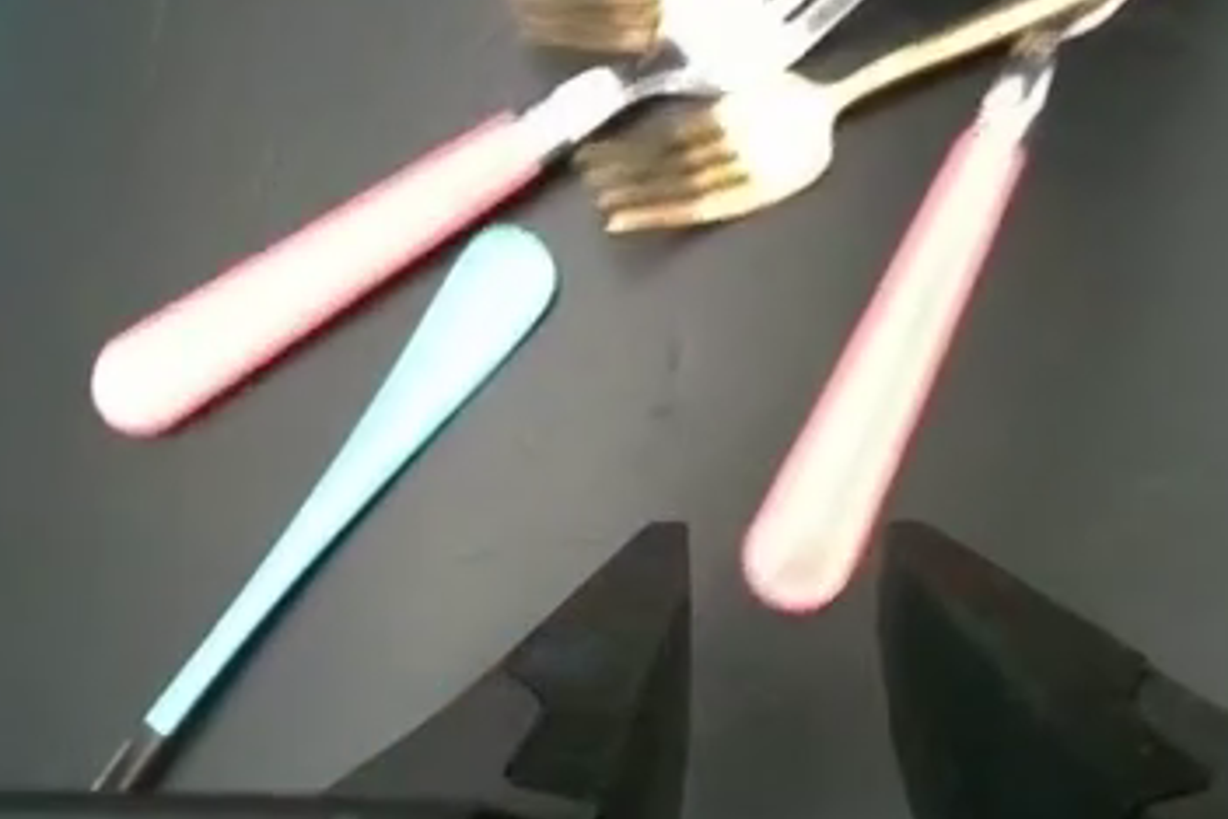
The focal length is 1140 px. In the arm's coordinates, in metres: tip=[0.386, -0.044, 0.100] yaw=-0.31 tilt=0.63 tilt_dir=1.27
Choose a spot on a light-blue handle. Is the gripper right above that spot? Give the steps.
Light-blue handle: at (369, 484)
Where the gripper would land: (741, 626)
Offset right in the image ~ -0.068 m
Offset up in the image ~ 0.026 m
Image right, in the arm's axes = (cos(yaw), sin(yaw)) = (cos(-0.31), sin(-0.31)) = (0.952, -0.305)
Image up, in the arm's axes = (-sin(yaw), cos(yaw)) = (0.305, 0.952)
Move = offset right * image right + offset up * image up = -0.068 * (0.952, -0.305) + 0.026 * (0.305, 0.952) = (-0.057, 0.045) m
New position = tip + move = (0.386, -0.044) + (-0.057, 0.045) = (0.329, 0.001) m
Length of the move = sqrt((-0.057)**2 + 0.045**2) = 0.073 m
Lined up (within 0.02 m)? 0.073 >= 0.02, so no
